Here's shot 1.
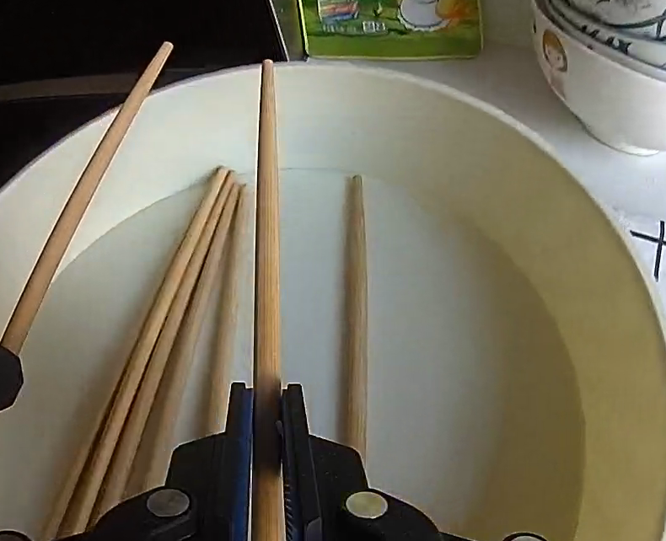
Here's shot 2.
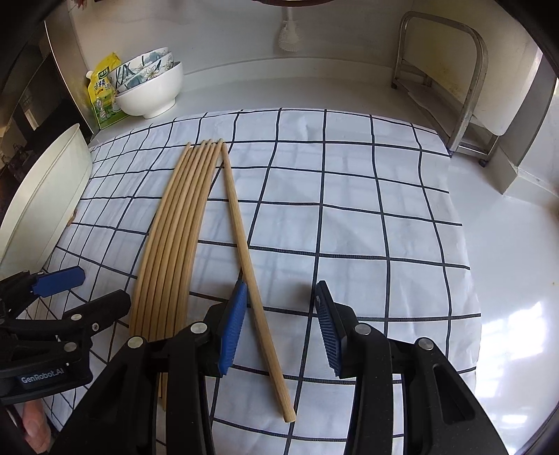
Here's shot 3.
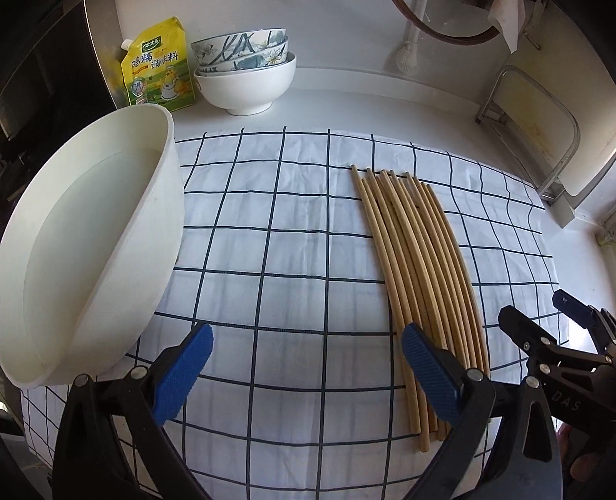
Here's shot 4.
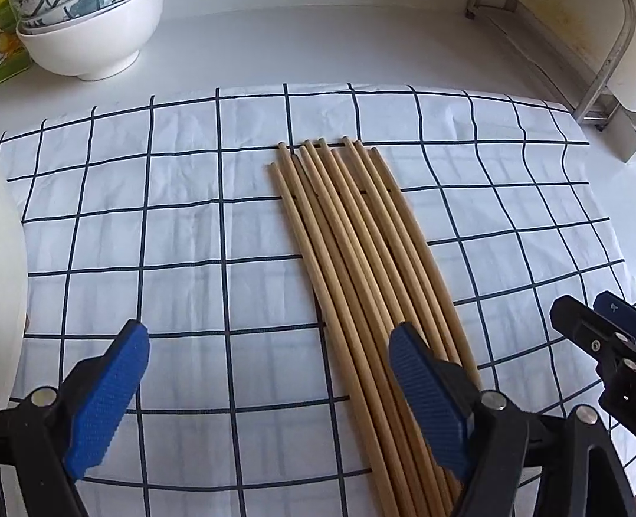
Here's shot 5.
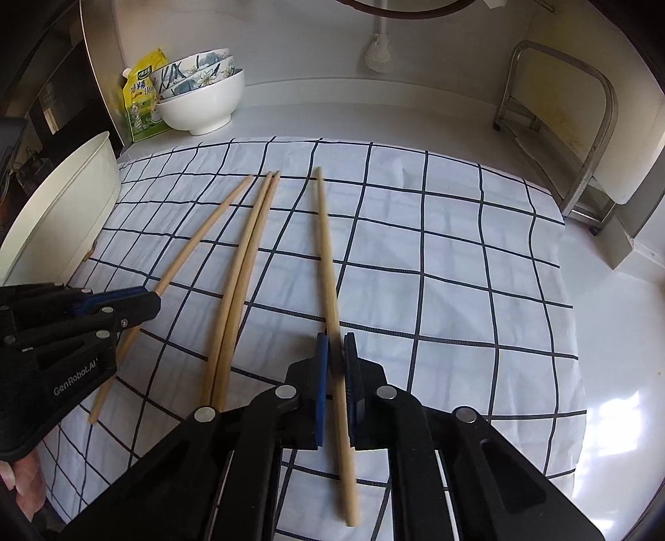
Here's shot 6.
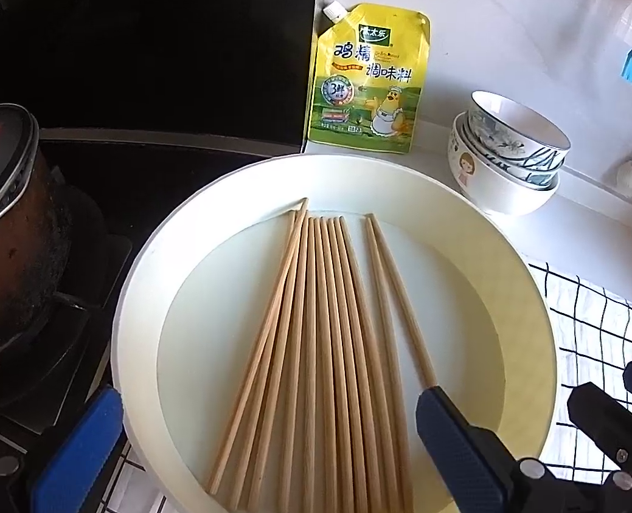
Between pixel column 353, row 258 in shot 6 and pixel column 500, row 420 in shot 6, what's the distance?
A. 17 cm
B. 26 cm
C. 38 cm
A. 17 cm
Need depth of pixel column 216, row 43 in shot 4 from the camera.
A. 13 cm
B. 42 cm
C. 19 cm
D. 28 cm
D. 28 cm
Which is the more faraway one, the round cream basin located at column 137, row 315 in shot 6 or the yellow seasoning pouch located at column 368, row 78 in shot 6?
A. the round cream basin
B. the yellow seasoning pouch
B. the yellow seasoning pouch
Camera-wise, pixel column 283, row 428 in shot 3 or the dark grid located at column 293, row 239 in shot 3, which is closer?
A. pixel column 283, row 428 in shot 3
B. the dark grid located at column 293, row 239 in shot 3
A. pixel column 283, row 428 in shot 3
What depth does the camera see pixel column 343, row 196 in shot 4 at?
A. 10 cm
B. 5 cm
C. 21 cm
C. 21 cm
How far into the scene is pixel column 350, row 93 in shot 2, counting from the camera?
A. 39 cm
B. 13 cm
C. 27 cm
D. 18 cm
C. 27 cm
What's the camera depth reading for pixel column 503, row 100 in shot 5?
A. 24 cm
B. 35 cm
A. 24 cm
